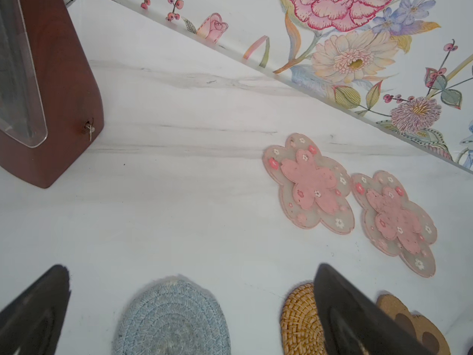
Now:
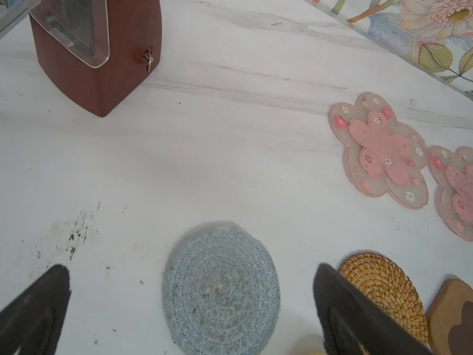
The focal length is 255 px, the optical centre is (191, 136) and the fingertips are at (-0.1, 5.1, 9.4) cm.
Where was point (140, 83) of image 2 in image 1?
[84, 151]
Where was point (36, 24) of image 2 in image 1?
out of view
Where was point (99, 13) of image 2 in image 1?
[33, 102]
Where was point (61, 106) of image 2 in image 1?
[2, 182]
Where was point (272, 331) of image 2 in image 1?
out of view
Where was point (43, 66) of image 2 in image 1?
out of view
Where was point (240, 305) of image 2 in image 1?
out of view
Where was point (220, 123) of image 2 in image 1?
[164, 179]
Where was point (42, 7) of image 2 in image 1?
out of view
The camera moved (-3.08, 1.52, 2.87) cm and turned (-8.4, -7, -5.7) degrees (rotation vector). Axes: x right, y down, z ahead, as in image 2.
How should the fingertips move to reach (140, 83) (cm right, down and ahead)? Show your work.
Same point in image 1: (84, 151)
Lens distortion: small, but non-square pixels can throw off triangulation
Depth by eye ≈ 28.9 cm
Right of the camera ≈ -5.9 cm
Down from the camera ≈ -5.5 cm
Offset = (right, down, depth) - fingertips = (-5.9, -5.5, 28.9) - (-0.1, 5.1, 9.4) = (-5.8, -10.6, 19.5) cm
Is that point where the fingertips would close? no
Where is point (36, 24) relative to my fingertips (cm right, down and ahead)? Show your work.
Same point in image 1: out of view, so can't triangulate
Depth by eye ≈ 21.7 cm
Right of the camera ≈ -13.3 cm
Down from the camera ≈ -8.9 cm
Offset = (right, down, depth) - fingertips = (-13.3, -8.9, 21.7) - (-0.1, 5.1, 9.4) = (-13.2, -14.0, 12.3) cm
Is that point where the fingertips would close? no
